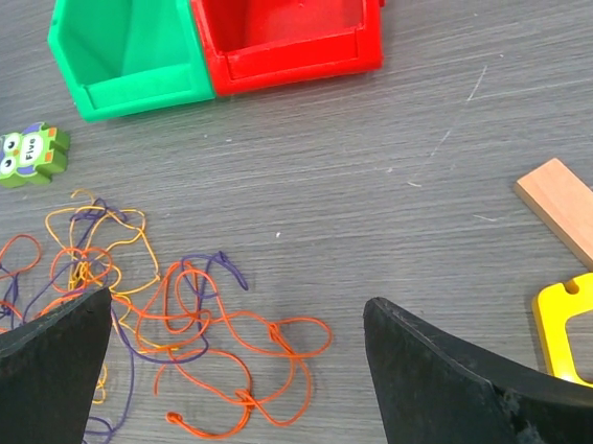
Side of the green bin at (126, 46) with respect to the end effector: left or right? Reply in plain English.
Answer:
To center on the green bin at (126, 46), the arm must translate left.
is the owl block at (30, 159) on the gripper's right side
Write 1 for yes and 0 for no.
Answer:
0
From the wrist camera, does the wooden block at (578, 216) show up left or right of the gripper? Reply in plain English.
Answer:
From the hand's current position, the wooden block at (578, 216) is to the right.
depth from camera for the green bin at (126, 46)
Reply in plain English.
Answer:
From the viewpoint of this photo, the green bin at (126, 46) is 42 cm away.
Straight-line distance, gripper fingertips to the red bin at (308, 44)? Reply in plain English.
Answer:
The straight-line distance between the gripper tips and the red bin at (308, 44) is 22 cm.
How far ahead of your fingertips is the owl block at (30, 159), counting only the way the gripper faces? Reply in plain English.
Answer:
The along-axis distance from the fingertips to the owl block at (30, 159) works out to 24 cm.
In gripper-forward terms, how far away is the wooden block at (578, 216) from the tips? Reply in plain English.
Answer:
Only counting the approach direction, the wooden block at (578, 216) is forward of the fingertip plane by 9 cm.
